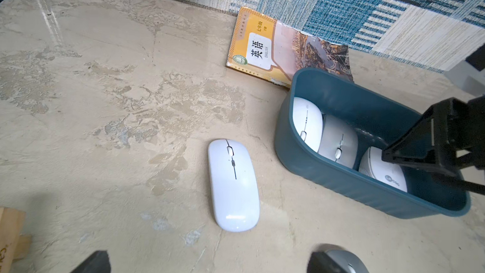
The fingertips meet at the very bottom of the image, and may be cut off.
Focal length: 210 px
Distance from the end of the fingers to the white plastic mouse at <384, 171>, please. Answer in cm. Reply in plain English.
The Euclidean distance from the gripper fingertips to the white plastic mouse at <384, 171> is 29.7 cm.

What's the distance between the gripper's fingertips and the teal storage box at <380, 119>? Answer in cm. Reply in plain English.
Measured from the fingertips, the teal storage box at <380, 119> is 38.0 cm away.

